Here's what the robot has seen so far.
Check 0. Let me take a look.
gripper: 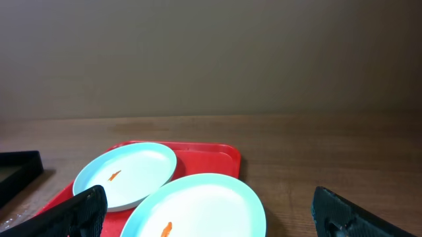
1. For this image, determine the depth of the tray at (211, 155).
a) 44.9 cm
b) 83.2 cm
a
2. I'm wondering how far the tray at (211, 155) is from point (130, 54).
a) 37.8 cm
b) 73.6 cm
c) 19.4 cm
a
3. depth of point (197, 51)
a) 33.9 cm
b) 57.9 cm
b
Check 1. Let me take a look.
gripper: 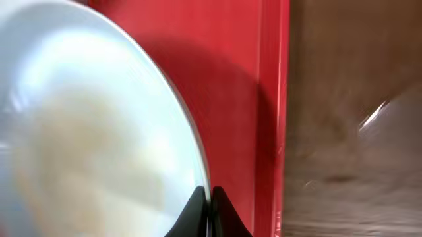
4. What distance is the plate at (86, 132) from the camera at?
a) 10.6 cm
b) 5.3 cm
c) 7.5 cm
a
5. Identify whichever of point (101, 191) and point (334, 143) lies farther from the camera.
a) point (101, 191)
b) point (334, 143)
b
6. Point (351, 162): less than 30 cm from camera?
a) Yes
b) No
a
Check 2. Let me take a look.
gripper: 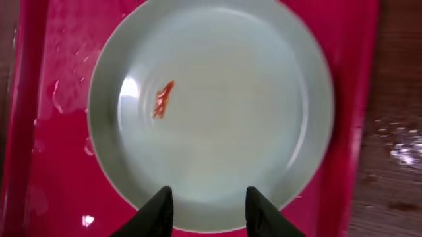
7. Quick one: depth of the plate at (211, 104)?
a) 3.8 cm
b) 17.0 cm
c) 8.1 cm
b
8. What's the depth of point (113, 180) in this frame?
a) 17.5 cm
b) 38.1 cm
a
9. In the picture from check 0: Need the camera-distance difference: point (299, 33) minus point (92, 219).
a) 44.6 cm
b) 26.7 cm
a
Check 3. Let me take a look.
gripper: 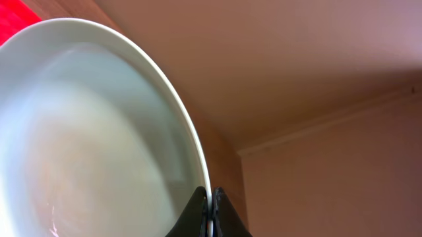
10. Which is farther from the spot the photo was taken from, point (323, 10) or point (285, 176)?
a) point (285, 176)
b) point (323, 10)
a
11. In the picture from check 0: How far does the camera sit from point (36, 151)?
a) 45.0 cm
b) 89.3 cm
a
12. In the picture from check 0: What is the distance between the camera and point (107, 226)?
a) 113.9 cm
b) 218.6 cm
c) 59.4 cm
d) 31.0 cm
d
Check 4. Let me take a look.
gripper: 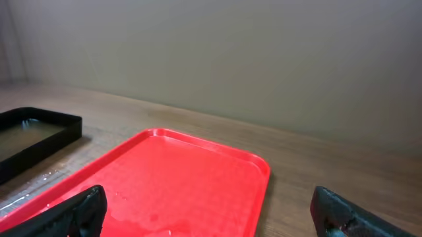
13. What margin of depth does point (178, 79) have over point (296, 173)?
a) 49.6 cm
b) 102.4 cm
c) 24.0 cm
c
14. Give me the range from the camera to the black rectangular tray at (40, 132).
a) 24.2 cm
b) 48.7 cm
b
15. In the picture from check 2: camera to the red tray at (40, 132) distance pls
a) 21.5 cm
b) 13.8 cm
a
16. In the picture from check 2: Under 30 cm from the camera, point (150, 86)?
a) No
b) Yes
b
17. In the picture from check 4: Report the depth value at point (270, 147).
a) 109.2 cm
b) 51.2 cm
b
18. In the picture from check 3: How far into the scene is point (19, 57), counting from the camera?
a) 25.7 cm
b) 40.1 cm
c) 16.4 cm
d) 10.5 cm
d
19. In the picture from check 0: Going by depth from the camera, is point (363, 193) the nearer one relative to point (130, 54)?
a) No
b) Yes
b
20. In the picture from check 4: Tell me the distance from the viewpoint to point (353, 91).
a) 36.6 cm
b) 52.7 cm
b
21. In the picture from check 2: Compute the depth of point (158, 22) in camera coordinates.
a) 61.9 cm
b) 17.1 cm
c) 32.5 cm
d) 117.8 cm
b
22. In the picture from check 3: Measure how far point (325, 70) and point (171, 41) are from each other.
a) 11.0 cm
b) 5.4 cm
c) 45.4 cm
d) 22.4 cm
c
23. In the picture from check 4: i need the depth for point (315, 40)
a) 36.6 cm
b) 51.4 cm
b
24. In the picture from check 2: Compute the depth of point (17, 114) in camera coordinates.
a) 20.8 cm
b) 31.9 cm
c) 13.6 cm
a
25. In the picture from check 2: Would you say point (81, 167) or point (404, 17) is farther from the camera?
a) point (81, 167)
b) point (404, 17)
a
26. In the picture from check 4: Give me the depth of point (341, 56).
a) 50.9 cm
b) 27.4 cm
a
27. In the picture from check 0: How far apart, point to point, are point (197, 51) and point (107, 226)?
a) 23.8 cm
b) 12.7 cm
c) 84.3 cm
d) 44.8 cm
d
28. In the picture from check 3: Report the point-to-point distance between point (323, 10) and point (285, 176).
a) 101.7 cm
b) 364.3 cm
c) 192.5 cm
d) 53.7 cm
d
